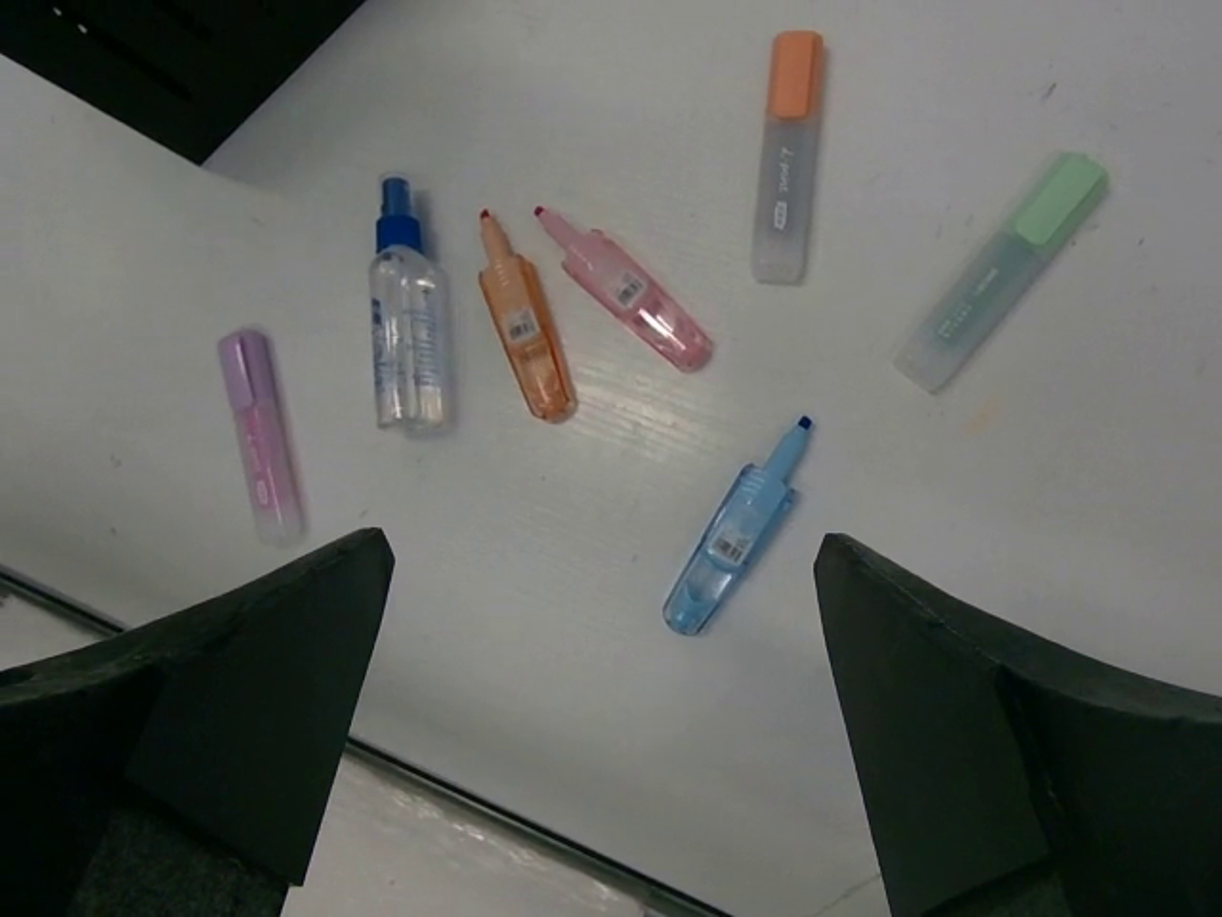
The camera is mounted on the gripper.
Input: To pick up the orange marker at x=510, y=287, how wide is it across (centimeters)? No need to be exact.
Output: About 3 cm.
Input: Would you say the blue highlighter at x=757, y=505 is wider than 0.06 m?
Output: no
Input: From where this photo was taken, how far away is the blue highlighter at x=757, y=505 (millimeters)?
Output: Close to 335 mm.
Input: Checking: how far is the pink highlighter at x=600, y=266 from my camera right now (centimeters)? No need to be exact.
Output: About 36 cm.
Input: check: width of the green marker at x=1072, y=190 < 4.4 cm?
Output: yes
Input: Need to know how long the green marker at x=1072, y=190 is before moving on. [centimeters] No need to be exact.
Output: Roughly 12 cm at its longest.
